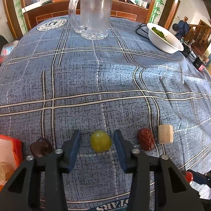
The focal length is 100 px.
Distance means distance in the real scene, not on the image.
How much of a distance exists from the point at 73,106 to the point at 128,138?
89 mm

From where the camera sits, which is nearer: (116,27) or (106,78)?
(106,78)

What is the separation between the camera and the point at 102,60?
7.26 inches

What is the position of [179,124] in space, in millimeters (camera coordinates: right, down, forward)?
(140, 35, 147)

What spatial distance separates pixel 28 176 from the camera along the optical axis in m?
0.036

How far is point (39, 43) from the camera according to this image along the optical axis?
0.196 meters

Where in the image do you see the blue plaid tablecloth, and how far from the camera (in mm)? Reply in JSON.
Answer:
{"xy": [102, 84], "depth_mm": 160}

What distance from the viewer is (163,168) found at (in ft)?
0.176

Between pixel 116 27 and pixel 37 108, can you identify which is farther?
pixel 116 27

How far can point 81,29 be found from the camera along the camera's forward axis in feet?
0.621

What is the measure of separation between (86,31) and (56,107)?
8.25 inches

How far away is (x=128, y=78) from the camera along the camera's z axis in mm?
173

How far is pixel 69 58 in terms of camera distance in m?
0.178

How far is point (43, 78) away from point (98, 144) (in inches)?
4.88

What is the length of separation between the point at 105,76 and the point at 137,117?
0.273 feet

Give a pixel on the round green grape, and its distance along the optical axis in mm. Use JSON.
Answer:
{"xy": [100, 141], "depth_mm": 106}

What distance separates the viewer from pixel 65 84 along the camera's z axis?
0.482 feet

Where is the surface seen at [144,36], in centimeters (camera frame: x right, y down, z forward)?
(15.3, -25.7, 28.9)

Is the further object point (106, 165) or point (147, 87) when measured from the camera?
point (147, 87)
